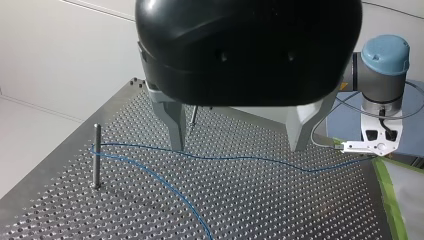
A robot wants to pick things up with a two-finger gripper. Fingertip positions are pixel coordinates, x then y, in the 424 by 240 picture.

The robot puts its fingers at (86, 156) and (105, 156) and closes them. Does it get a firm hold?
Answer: No

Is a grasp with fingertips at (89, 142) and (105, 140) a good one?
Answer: Yes

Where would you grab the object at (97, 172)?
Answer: [[87, 142], [106, 142]]

